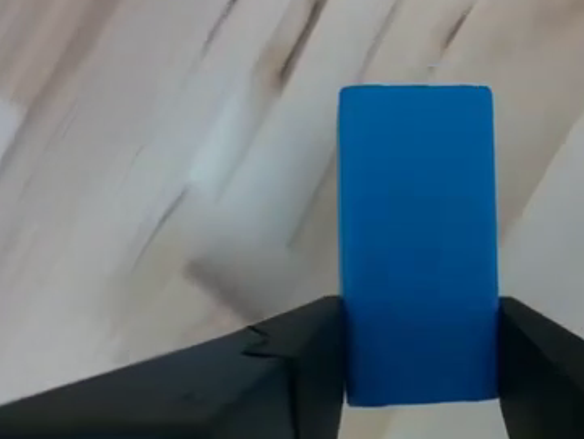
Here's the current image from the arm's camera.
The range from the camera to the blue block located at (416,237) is 98 mm.
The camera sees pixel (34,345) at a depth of 155 mm.
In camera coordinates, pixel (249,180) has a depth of 150 mm.
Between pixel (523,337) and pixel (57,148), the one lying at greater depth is pixel (57,148).
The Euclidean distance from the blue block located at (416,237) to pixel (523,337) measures 28 mm.
